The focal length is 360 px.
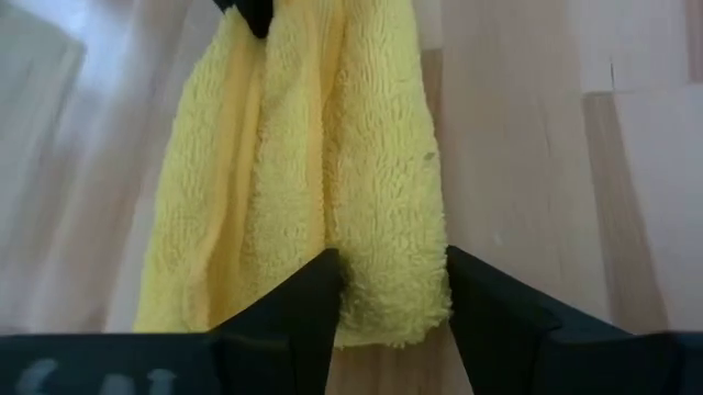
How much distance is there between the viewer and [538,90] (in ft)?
0.409

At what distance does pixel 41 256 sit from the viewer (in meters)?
0.177

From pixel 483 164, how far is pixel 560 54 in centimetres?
4.9

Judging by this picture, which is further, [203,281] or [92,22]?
[92,22]

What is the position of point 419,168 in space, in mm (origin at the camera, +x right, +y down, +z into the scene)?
(20, -10, 108)

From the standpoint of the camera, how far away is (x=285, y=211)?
0.117 meters

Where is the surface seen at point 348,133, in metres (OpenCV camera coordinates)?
(-0.002, -0.023, 0.120)

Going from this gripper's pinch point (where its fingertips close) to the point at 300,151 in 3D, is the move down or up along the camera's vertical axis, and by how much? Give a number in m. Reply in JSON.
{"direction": "up", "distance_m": 0.036}

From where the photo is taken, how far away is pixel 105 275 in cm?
16.0

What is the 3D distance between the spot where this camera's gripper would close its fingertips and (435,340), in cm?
2.9

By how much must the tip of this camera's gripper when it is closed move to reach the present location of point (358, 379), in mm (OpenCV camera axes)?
(-9, 38, 5)

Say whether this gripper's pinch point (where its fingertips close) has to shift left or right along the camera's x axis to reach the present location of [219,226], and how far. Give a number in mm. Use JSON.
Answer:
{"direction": "left", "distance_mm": 55}

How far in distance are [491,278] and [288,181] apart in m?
0.070

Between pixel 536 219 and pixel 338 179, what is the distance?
64 millimetres

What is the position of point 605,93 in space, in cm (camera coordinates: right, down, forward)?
(8.4, -3.6, 11.7)

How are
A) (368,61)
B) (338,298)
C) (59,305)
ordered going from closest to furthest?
(338,298)
(368,61)
(59,305)

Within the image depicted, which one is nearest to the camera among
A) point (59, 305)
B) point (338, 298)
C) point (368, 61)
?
point (338, 298)

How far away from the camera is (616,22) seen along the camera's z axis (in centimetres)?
12.4

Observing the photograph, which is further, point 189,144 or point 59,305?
point 59,305

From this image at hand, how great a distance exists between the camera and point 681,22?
4.59 inches

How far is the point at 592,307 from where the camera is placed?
0.330 ft

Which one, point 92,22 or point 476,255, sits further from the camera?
point 92,22

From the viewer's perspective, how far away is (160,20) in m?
0.207

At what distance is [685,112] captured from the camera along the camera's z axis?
108mm

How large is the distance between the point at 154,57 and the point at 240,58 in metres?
0.093

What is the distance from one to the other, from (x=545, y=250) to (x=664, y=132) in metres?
0.052

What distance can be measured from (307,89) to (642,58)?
113 mm
